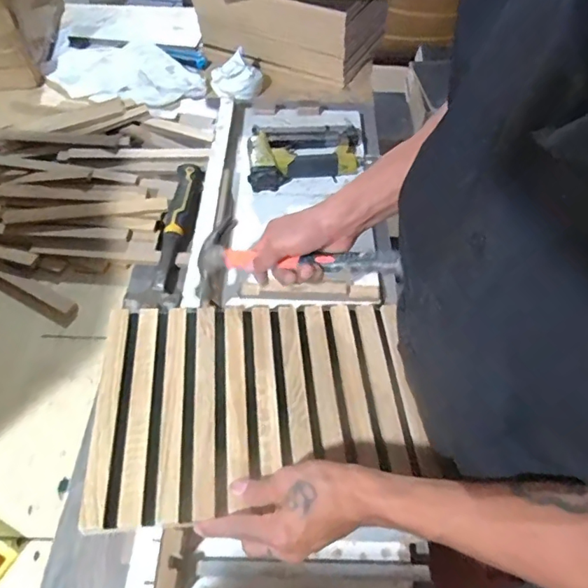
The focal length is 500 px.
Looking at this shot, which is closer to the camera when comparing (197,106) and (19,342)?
(19,342)

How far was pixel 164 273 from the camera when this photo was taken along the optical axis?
669 millimetres

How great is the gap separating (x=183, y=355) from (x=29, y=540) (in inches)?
9.12

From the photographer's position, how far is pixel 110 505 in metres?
0.45

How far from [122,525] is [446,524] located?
269 mm

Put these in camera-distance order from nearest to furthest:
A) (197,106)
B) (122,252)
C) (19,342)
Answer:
(19,342)
(122,252)
(197,106)

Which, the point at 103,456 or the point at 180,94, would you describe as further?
the point at 180,94

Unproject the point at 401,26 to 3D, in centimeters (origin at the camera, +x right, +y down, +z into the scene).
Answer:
(49.8, -124.1, 230.5)

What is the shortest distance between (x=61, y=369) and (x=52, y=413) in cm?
5.6

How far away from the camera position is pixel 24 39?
0.92 meters

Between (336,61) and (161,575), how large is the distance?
0.91 metres

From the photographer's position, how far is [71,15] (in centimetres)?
112.8

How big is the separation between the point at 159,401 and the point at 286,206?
14.70 inches

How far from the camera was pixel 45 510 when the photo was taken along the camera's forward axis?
0.51 metres

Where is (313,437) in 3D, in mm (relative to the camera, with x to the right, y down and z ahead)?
(20, 145, 502)

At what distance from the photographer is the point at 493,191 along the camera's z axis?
268 mm

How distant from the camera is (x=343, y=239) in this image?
53.0 cm

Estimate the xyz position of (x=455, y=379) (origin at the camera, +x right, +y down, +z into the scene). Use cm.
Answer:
(12.5, 6.6, 38.5)

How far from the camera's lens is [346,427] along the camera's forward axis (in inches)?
20.33

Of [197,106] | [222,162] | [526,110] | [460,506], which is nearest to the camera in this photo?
[526,110]

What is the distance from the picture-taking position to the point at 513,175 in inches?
9.71

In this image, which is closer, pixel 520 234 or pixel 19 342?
pixel 520 234

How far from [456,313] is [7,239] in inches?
25.06
